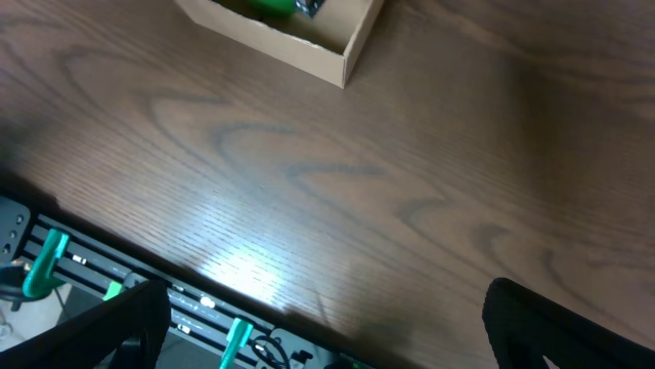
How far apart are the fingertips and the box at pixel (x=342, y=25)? 0.356 m
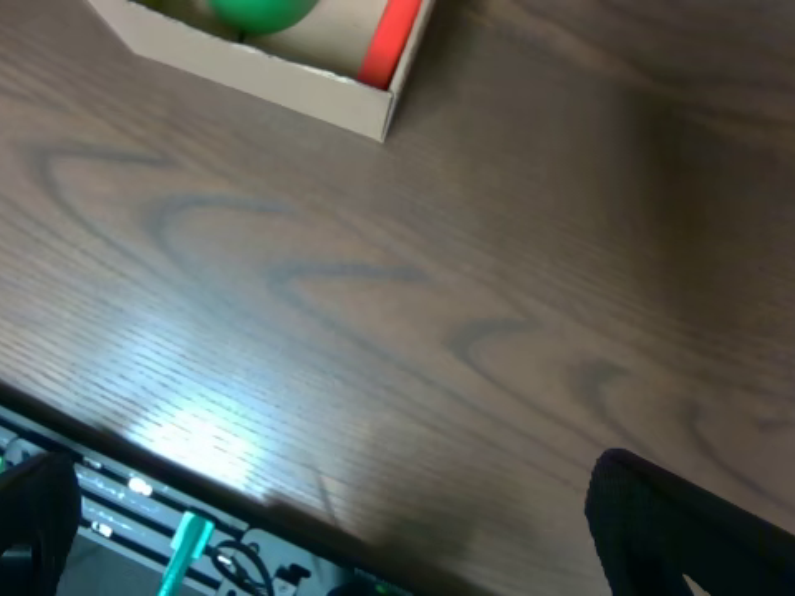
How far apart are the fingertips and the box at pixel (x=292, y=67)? 0.252 m
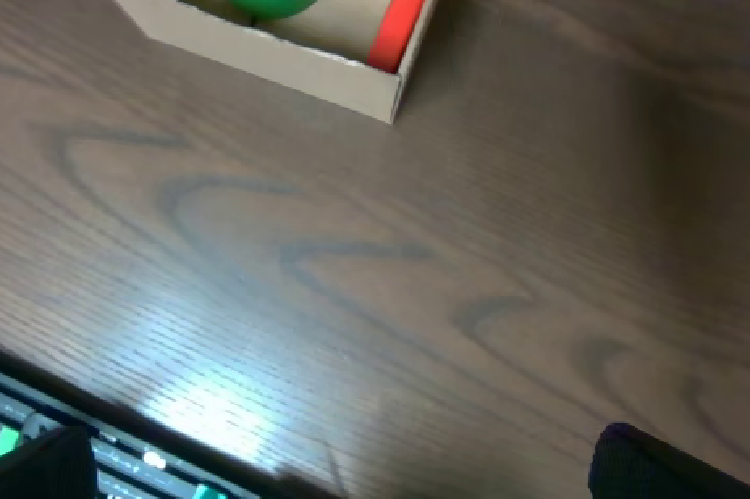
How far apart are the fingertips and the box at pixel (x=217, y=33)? 0.294 m
